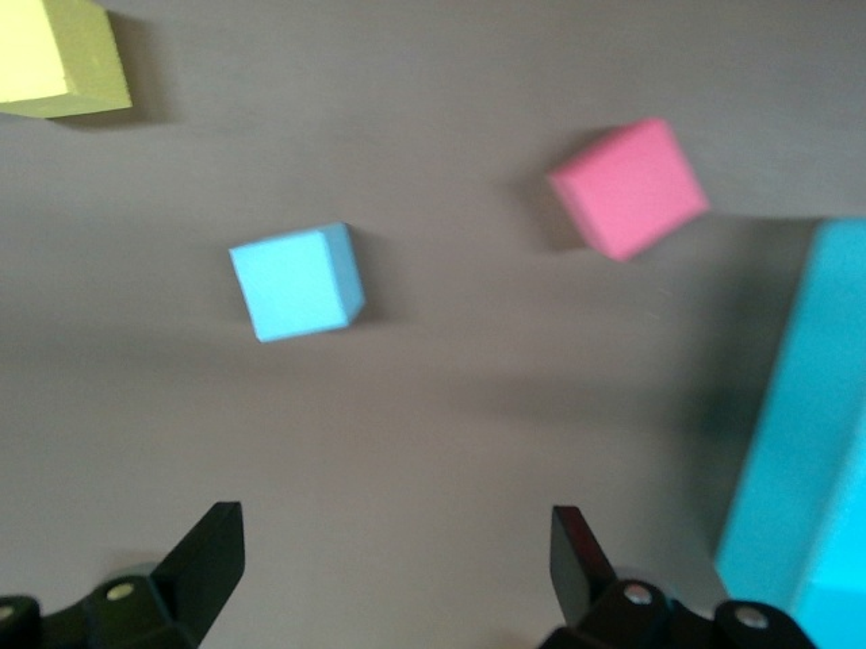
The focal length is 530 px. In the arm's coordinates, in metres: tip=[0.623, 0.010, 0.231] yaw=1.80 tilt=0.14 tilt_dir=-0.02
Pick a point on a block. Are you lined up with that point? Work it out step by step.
Block: at (61, 70)
Where the gripper would land: (429, 327)
Offset right in the image ~ -0.202 m
Offset up in the image ~ 0.168 m
Image right, in the arm's axes = (cos(yaw), sin(yaw)) = (cos(1.80), sin(1.80)) = (-0.227, 0.974)
Image up, in the arm's axes = (-sin(yaw), cos(yaw)) = (-0.974, -0.227)
Move = offset right * image right + offset up * image up = -0.202 * (-0.227, 0.974) + 0.168 * (-0.974, -0.227) = (-0.118, -0.235) m
Target = tip + move = (0.623, 0.010) + (-0.118, -0.235) = (0.505, -0.225) m
Length of the move = sqrt((-0.118)**2 + (-0.235)**2) = 0.263 m
Lined up (within 0.02 m)? 0.263 >= 0.02, so no
